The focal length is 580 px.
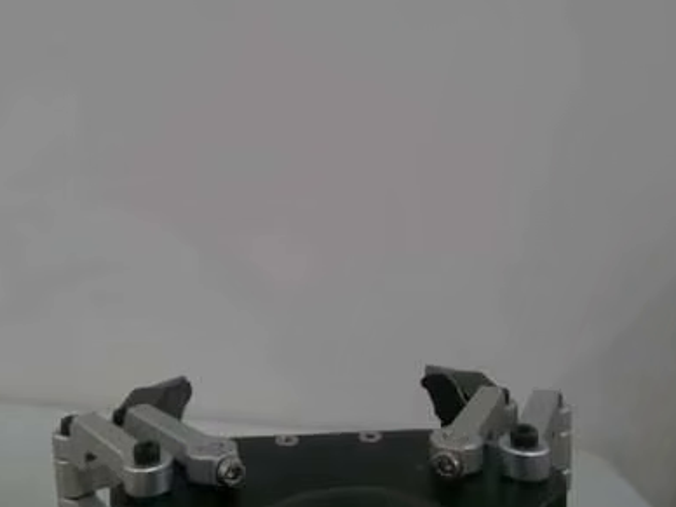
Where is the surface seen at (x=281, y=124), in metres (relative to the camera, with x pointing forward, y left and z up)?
(0.540, 0.055, 0.122)

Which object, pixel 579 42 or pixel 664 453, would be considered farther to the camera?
pixel 664 453

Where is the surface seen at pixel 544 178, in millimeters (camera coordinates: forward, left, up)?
(561, -192, 70)

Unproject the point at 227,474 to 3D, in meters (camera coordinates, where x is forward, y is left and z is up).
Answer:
(0.140, 0.028, -0.055)

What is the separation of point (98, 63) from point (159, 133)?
8.7 centimetres

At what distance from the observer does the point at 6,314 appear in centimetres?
54.9

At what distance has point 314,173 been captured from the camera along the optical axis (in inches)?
21.60

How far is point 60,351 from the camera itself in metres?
0.56

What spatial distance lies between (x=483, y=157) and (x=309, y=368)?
264mm

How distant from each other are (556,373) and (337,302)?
0.23 metres

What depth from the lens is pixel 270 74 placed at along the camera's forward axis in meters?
0.53

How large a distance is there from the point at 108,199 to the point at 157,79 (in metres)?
0.12

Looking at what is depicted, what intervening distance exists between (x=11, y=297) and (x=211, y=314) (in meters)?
0.20

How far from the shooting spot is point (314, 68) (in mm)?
533

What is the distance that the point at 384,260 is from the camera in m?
0.57

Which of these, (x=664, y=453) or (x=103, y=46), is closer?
(x=103, y=46)

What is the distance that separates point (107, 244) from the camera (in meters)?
0.55

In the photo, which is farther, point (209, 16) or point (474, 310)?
point (474, 310)

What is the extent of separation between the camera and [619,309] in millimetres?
586

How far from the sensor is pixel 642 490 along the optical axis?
0.62m

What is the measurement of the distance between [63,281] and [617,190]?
544mm
